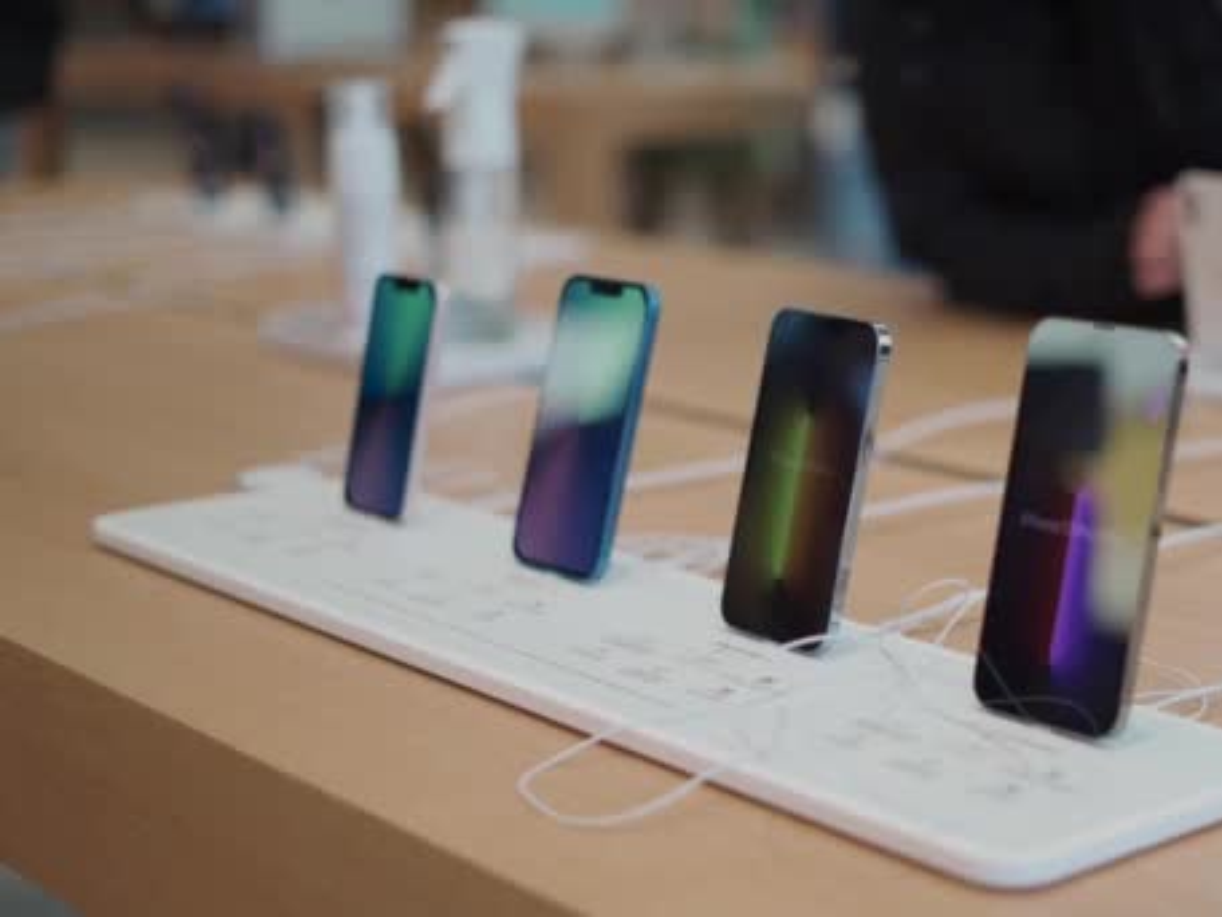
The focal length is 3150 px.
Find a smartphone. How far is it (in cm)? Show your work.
Position in the image: (1081, 524)
Edges: (1049, 722), (1108, 325)
Apparent size = √((1108 − 1049)² + (722 − 325)²) = 401 px
Real size ≈ 16.3 cm
Distance from the camera = focal length × real size ÷ apparent size = 3150 × 16.3 ÷ 401 = 128.0 cm
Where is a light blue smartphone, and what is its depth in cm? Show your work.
Position in the image: (585, 427)
Edges: (556, 572), (615, 280)
Apparent size = √((615 − 556)² + (572 − 280)²) = 298 px
Real size ≈ 14.3 cm
Distance from the camera = focal length × real size ÷ apparent size = 3150 × 14.3 ÷ 298 = 151.2 cm
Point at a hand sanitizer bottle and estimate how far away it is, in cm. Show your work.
Position in the image: (481, 175)
Edges: (478, 17), (481, 339)
Apparent size = √((481 − 478)² + (339 − 17)²) = 322 px
Real size ≈ 22.1 cm
Distance from the camera = focal length × real size ÷ apparent size = 3150 × 22.1 ÷ 322 = 216.2 cm
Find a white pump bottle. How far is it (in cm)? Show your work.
Position in the image: (363, 189)
Edges: (360, 339), (363, 81)
Apparent size = √((363 − 360)² + (339 − 81)²) = 258 px
Real size ≈ 18.4 cm
Distance from the camera = focal length × real size ÷ apparent size = 3150 × 18.4 ÷ 258 = 224.7 cm
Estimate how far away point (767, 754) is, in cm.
126.4
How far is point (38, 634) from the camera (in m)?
1.471
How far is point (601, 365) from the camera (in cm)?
150.8
